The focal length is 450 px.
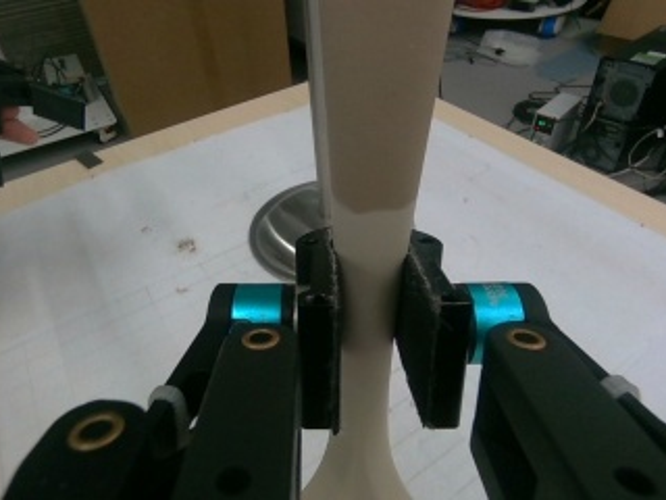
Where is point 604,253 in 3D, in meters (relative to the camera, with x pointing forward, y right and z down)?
(0.373, 0.220, 0.002)

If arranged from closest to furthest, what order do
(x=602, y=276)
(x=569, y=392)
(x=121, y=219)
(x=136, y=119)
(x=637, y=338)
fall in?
(x=569, y=392), (x=637, y=338), (x=602, y=276), (x=121, y=219), (x=136, y=119)

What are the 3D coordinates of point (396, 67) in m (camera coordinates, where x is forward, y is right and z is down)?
(0.063, 0.009, -0.025)

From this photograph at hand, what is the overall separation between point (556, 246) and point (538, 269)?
0.04m

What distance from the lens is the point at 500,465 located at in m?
0.07

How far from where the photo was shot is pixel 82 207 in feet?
1.50

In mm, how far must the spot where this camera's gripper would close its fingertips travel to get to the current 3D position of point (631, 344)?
283

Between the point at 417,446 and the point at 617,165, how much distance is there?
1.63m

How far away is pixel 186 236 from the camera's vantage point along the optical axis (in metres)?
0.41

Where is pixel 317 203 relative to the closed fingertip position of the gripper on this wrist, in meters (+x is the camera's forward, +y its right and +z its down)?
(0.319, -0.020, -0.051)

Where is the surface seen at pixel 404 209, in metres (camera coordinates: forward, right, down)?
(0.081, 0.013, -0.007)

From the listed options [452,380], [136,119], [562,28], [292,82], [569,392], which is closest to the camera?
[569,392]

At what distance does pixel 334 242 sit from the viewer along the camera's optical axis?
3.51 inches

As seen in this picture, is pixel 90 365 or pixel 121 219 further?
pixel 121 219

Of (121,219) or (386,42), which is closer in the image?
(386,42)

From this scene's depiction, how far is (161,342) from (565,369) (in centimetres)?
31.2

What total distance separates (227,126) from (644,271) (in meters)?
0.49

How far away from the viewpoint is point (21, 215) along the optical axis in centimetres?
45.4

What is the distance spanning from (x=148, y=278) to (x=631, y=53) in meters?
1.63

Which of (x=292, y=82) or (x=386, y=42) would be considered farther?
(x=292, y=82)

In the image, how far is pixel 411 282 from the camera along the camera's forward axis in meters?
0.09

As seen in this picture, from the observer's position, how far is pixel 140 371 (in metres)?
0.31

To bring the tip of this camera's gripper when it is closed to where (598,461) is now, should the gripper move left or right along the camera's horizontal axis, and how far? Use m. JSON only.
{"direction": "right", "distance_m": 0.022}

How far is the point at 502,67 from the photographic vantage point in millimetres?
2325

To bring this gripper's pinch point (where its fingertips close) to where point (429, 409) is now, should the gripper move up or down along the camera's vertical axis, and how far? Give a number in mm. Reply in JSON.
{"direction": "down", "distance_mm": 22}

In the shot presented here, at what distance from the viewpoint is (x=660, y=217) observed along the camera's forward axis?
1.332 ft

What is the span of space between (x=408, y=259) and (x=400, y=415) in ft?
0.70
